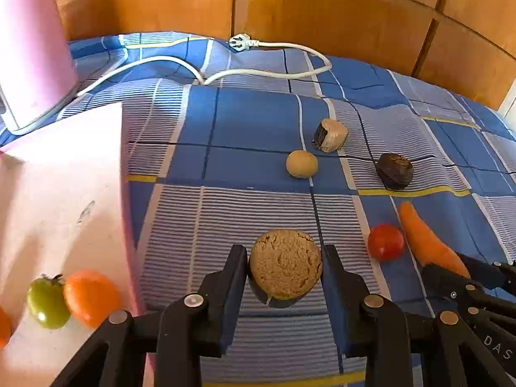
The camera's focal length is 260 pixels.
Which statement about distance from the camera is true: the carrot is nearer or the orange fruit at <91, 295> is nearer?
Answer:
the orange fruit is nearer
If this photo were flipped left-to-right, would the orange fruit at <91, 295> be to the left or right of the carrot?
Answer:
right
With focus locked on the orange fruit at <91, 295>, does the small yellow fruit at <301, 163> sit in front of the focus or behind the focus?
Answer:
behind the focus
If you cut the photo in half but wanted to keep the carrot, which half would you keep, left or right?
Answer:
right
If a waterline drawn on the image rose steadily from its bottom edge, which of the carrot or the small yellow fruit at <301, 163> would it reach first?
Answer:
the carrot
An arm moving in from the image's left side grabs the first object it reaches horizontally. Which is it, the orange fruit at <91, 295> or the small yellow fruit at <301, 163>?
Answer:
the orange fruit
